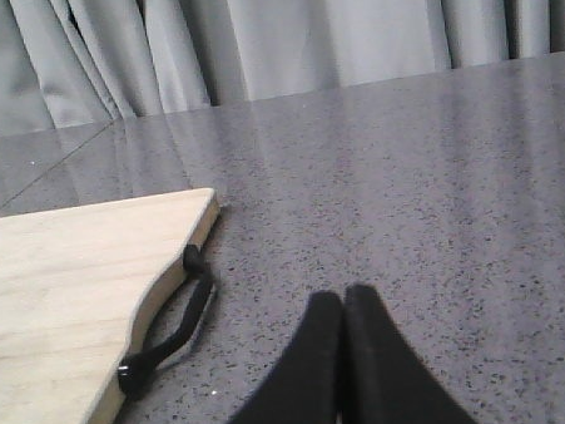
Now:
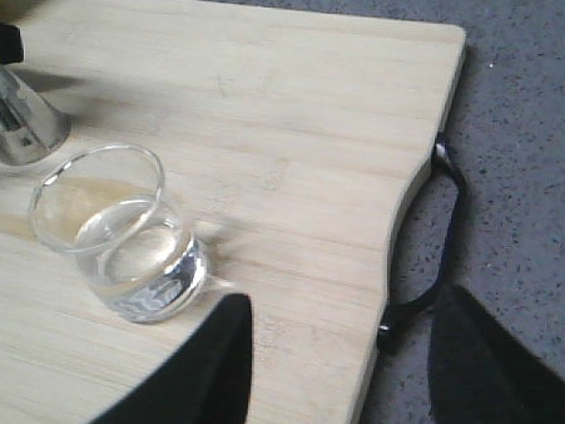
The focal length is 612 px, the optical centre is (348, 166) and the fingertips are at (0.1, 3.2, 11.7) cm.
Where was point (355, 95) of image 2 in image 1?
[116, 239]
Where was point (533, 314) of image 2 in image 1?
[269, 338]
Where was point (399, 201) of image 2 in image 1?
[148, 287]
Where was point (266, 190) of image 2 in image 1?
[23, 311]
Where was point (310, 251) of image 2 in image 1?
[59, 336]
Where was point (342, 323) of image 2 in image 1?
[83, 370]
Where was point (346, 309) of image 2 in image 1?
[88, 361]
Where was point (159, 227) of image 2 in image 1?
out of view
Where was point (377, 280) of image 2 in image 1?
[121, 336]
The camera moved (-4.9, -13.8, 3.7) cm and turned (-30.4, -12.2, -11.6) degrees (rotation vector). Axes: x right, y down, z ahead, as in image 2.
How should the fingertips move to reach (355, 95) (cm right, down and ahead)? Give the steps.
Match in image 1: (116, 239)
Lens distortion: small
With the camera's turn undone = (116, 239) rotated by (30.4, 12.2, 11.6) degrees = (267, -134)
Disparity in y = -134 - 95 = -229 px
Pixels from centre = -134 - 166 = -300 px
Depth = (focal length · move down - pixels from centre · move ahead) / disparity = (612 · (-13.8) - (-300) · 3.7) / (-229) = (-8445.6 - (-1110)) / (-229) = -7335.6 / (-229) = 32.0 cm
Right of the camera = (x - centre x) · depth / focal length = (355 - 348) · 32.0 / 612 = 0.4 cm
Down from the camera = (y - centre y) · depth / focal length = (95 - 166) · 32.0 / 612 = -3.7 cm
Offset = (right, down, depth) - fingertips = (0.4, -3.7, 32.0) - (0.1, 3.2, 11.7) = (0.3, -6.9, 20.3) cm
Is that point where the fingertips would close? no
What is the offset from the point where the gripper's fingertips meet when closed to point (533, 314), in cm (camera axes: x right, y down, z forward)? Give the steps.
Match in image 1: (269, 338)
Lens distortion: small
With the camera's turn undone = (269, 338) rotated by (30.4, 12.2, 11.6) degrees = (403, 0)
Disparity in y = 0 - 314 = -314 px
Pixels from centre = 0 - 166 = -166 px
Depth = (focal length · move down - pixels from centre · move ahead) / disparity = (612 · (-13.8) - (-166) · 3.7) / (-314) = (-8445.6 - (-614.2)) / (-314) = -7831.4 / (-314) = 24.9 cm
Right of the camera = (x - centre x) · depth / focal length = (533 - 348) · 24.9 / 612 = 7.5 cm
Down from the camera = (y - centre y) · depth / focal length = (314 - 166) · 24.9 / 612 = 6.0 cm
Offset = (right, down, depth) - fingertips = (7.5, 6.0, 24.9) - (0.1, 3.2, 11.7) = (7.4, 2.8, 13.2) cm
Is that point where the fingertips would close? no
